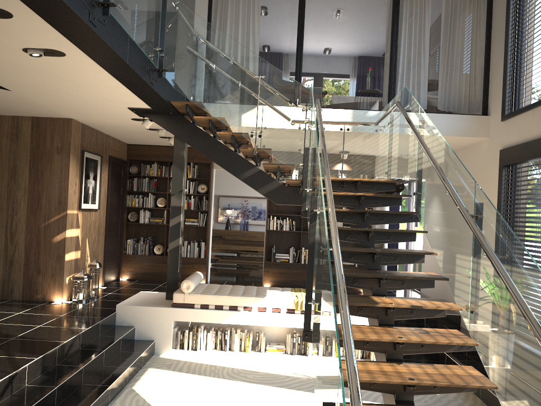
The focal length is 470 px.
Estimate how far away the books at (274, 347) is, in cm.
657.1
